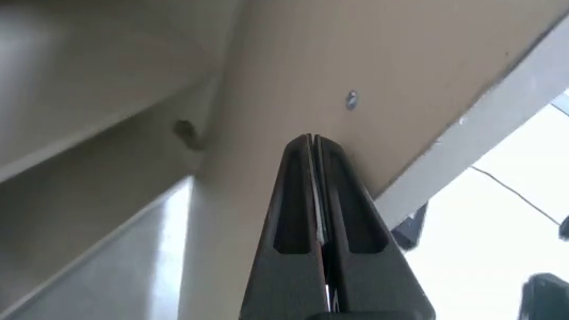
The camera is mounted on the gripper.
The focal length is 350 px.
Compare the point at (14, 111) with the point at (194, 29): which one is closer to the camera?
=> When the point at (14, 111) and the point at (194, 29) are compared by distance to the camera, the closer is the point at (14, 111).
please estimate depth for the point at (164, 114)
=> The camera sees the point at (164, 114) at a depth of 65.0 centimetres.
Depth to the point at (96, 52), please.
=> The point at (96, 52) is at a depth of 44.7 centimetres.
Based on this photo, what's the distance between the point at (96, 52) and the point at (164, 114)?
=> The point at (96, 52) and the point at (164, 114) sit about 21.1 centimetres from each other.
Give me the depth of the point at (50, 307).
=> The depth of the point at (50, 307) is 57.7 centimetres.
So how far away from us is the point at (156, 251) in this picture?
=> The point at (156, 251) appears at a camera distance of 71.3 centimetres.
What distance is the point at (22, 288) from the camera at?
=> Relative to the camera, the point at (22, 288) sits at a depth of 48.3 centimetres.
